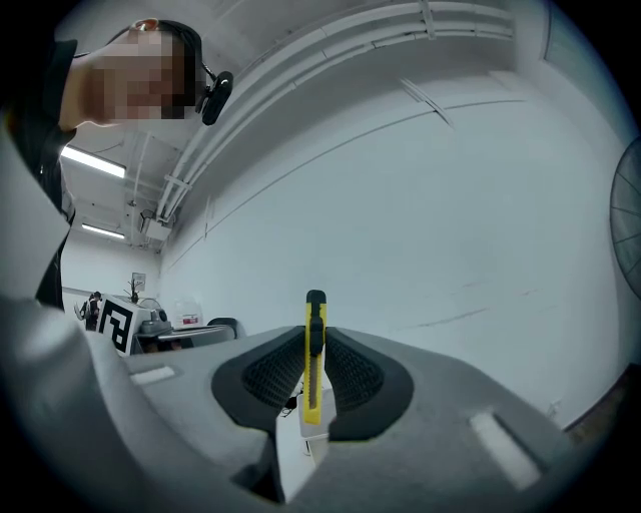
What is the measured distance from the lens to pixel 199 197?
2104mm

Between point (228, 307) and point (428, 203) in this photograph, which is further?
point (228, 307)

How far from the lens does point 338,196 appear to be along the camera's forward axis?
81.2cm

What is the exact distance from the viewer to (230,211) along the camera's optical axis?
1395 millimetres

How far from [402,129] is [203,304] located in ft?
7.660

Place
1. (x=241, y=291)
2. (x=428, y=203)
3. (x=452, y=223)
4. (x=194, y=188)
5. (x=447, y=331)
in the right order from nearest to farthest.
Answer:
(x=447, y=331)
(x=452, y=223)
(x=428, y=203)
(x=241, y=291)
(x=194, y=188)

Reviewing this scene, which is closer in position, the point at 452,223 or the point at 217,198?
the point at 452,223

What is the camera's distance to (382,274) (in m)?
0.633

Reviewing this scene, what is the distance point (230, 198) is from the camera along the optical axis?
1.466m

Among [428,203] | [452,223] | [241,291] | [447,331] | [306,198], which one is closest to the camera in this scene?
[447,331]

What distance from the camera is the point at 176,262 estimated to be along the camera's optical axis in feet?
7.528

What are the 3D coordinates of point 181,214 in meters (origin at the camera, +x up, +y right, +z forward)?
(0.864, -2.962, 2.617)

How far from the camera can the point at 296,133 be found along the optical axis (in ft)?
3.694

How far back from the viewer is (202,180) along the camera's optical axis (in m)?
2.148

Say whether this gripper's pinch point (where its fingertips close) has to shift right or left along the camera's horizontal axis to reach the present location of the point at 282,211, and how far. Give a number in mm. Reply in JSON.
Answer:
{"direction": "left", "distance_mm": 230}

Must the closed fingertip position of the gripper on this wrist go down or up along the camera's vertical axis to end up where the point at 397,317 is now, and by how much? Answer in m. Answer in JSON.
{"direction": "down", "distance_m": 0.210}

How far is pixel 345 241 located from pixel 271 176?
0.877 m

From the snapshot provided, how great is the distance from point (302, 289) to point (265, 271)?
0.328m

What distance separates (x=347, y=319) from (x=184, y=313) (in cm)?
179.8

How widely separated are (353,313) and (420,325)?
0.294 metres

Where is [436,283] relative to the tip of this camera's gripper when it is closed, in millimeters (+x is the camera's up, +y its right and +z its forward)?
(-62, 484, 409)

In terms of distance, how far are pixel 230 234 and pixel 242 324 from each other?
0.808 meters

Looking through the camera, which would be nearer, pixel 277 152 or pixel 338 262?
pixel 338 262

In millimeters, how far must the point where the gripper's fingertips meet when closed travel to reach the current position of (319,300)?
21

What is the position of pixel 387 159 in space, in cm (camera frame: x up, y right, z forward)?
(51.2, 37.6, 70.3)

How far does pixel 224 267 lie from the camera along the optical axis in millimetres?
1286

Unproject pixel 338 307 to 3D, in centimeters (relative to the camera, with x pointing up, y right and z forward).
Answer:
(-25.4, 9.9, 70.7)
